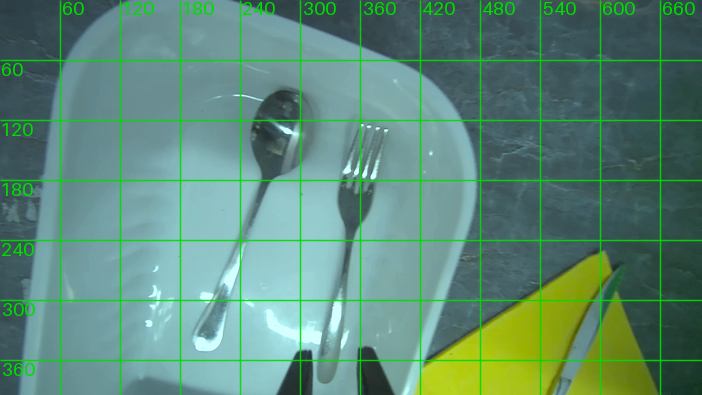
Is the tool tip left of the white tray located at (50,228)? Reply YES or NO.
NO.
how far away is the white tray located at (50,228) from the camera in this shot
10.1 cm.
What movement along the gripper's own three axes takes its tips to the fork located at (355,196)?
1.9 cm right, 2.0 cm up, 9.9 cm forward.
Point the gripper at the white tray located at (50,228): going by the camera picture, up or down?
Up.
